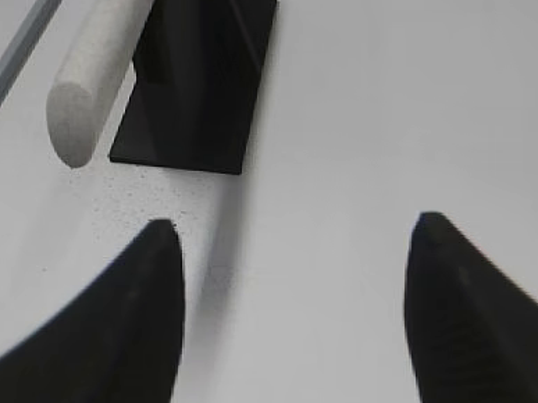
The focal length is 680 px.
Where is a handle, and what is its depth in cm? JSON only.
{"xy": [88, 81], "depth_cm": 24.7}
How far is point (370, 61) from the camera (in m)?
0.461
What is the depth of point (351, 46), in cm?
47.0
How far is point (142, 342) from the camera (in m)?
0.092
